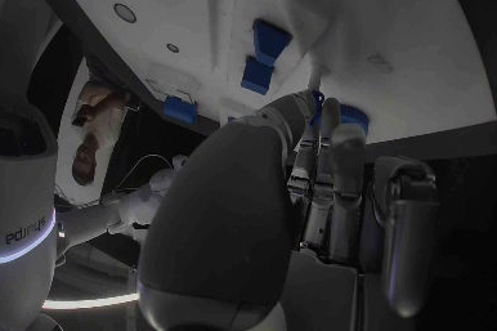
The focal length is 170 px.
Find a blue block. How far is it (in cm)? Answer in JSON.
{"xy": [269, 41], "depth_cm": 9.2}
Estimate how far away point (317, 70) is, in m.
0.131
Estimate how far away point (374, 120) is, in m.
0.169
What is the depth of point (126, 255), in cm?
118.1
